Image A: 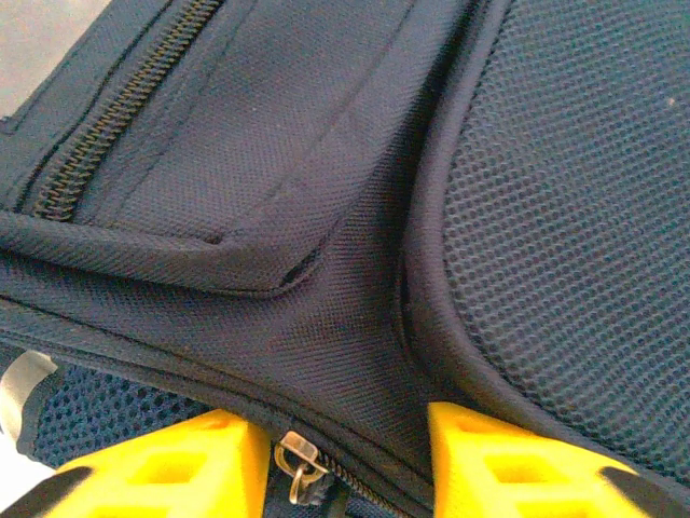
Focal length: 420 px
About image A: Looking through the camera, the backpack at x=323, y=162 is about 0.08m away.
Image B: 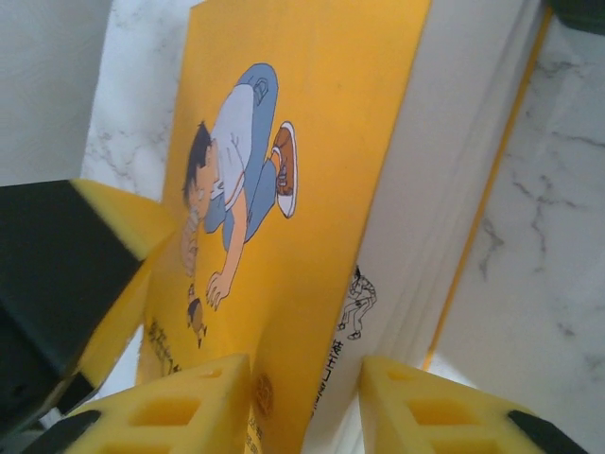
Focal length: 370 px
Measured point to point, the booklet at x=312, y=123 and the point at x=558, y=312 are 0.08m apart.
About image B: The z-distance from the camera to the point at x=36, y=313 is 0.09m.
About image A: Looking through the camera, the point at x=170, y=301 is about 0.08m away.
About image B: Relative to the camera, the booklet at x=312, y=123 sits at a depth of 0.11m.
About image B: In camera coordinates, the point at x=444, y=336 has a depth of 0.10m.
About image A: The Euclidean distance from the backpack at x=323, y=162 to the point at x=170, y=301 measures 0.04m.
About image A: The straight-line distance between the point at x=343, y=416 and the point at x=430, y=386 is 0.02m.
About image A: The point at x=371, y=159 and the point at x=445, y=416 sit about 0.05m from each other.
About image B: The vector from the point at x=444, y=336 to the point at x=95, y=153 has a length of 0.27m.
